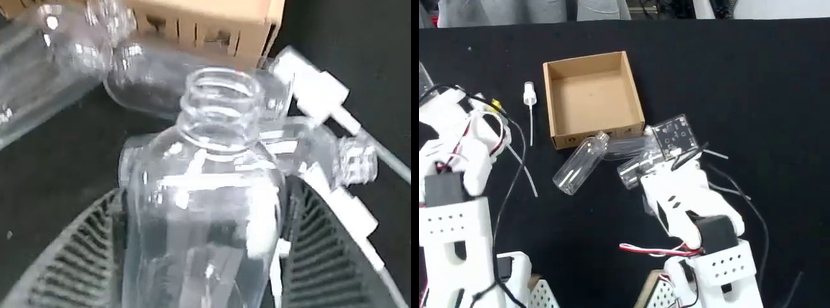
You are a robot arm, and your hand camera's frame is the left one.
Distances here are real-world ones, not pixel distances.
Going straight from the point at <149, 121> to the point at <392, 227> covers 13.8 cm.
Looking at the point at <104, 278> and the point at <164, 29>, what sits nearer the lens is the point at <104, 278>.
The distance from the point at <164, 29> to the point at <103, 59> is 4.1 cm.
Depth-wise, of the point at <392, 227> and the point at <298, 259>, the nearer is the point at <298, 259>.
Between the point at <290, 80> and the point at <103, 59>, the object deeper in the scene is the point at <290, 80>.
